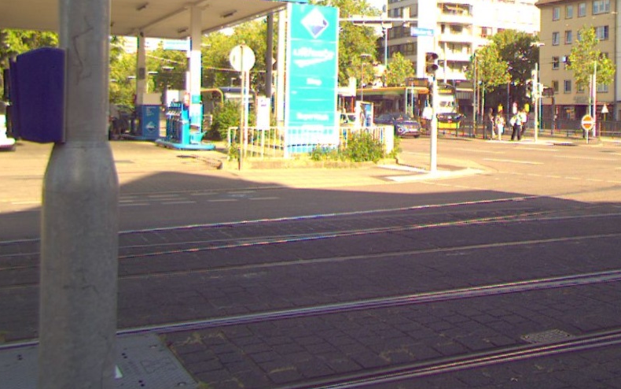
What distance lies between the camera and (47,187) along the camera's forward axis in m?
14.6

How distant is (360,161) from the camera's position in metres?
19.5

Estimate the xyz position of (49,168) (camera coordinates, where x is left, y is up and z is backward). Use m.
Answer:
(5.25, 0.55, -16.79)

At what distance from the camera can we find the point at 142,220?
9.62 metres

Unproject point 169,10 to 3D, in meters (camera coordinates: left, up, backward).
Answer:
(5.11, 6.49, -28.88)

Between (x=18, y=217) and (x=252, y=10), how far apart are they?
19.3 metres

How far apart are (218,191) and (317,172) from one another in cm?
375

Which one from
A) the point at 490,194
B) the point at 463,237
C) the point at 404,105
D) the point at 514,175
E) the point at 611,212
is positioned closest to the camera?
the point at 463,237

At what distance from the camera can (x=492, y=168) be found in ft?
61.6

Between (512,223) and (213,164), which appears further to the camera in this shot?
(213,164)

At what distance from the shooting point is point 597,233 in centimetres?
815

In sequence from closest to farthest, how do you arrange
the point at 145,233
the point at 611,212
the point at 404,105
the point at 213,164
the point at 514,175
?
1. the point at 145,233
2. the point at 611,212
3. the point at 514,175
4. the point at 213,164
5. the point at 404,105

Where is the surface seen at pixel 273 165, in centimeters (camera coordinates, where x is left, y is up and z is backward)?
(80, 64, -1794)

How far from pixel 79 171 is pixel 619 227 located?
36.9ft

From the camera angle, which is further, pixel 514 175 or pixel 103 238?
pixel 514 175

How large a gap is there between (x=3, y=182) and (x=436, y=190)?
785cm

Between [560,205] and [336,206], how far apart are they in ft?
10.4

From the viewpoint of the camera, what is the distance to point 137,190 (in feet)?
46.7

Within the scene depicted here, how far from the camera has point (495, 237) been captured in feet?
27.1

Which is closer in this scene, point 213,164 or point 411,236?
point 411,236

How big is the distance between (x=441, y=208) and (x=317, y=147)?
891 cm

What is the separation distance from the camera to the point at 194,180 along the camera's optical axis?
15391 millimetres

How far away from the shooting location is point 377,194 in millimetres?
12209
